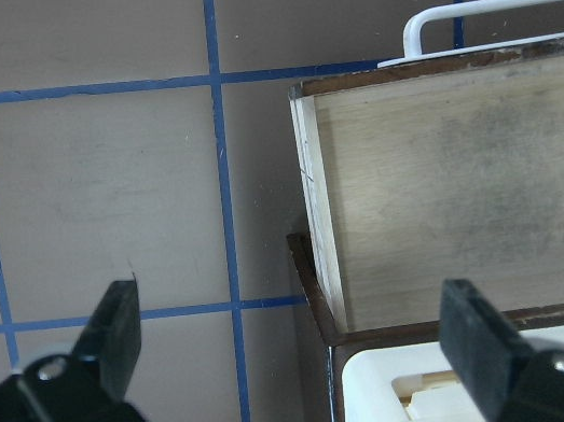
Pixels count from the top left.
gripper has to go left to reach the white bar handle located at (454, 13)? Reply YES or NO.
NO
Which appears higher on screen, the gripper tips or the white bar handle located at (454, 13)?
the white bar handle located at (454, 13)
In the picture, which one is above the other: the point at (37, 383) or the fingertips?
the fingertips
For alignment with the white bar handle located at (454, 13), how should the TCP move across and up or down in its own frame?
right: 11.8 cm, up: 9.9 cm
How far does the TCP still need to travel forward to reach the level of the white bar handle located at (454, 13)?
approximately 20.4 cm
